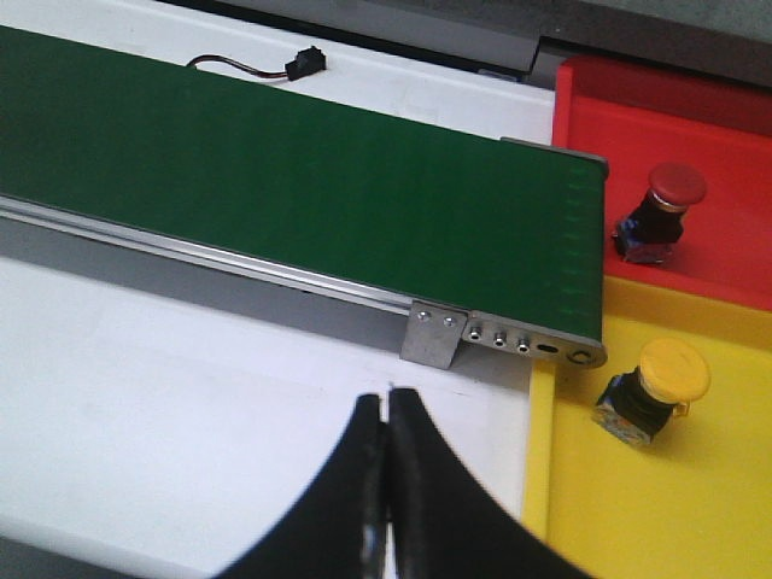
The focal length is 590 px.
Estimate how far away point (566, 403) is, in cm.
38.4
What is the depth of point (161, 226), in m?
0.354
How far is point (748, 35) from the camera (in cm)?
48.5
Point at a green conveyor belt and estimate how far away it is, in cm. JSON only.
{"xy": [408, 208], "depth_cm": 38.0}
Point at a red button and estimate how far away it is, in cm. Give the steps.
Location: (677, 183)
Edge pixels: (650, 184), (706, 184)
Size in the image = 706 − 650 = 56 px
True size ≈ 3.6 cm
Distance = focal length × true size / size in the image = 590 × 3.6 / 56 = 37.9 cm
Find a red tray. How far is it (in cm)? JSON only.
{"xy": [642, 117], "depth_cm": 55.9}
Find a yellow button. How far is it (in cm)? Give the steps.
Location: (673, 370)
Edge pixels: (640, 373), (707, 367)
Size in the image = √((707 − 640)² + (373 − 367)²) = 67 px
True size ≈ 3.6 cm
Distance = focal length × true size / size in the image = 590 × 3.6 / 67 = 31.7 cm
